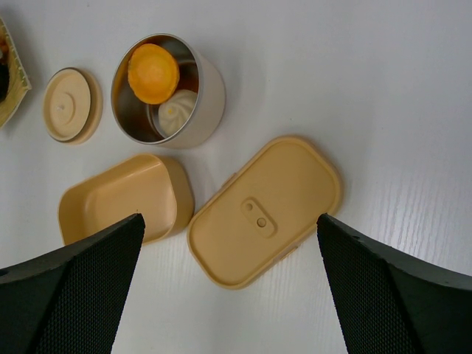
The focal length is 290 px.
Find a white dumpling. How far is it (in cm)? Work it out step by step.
Pixel: (175, 110)
Edges: (160, 126), (194, 92)
Apparent size = √((194 - 160)² + (126 - 92)²) = 48 px
Physical size ≈ 5.5 cm
Distance = focal length · physical size / apparent size = 290 · 5.5 / 48 = 33.2 cm
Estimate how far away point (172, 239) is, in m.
0.361
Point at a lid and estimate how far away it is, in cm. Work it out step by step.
Pixel: (268, 208)
Edges: (203, 269), (322, 157)
Apparent size = √((322 - 203)² + (269 - 157)²) = 163 px
Physical size ≈ 18.4 cm
Distance = focal length · physical size / apparent size = 290 · 18.4 / 163 = 32.7 cm
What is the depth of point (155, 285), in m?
0.371
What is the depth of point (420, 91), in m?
0.257
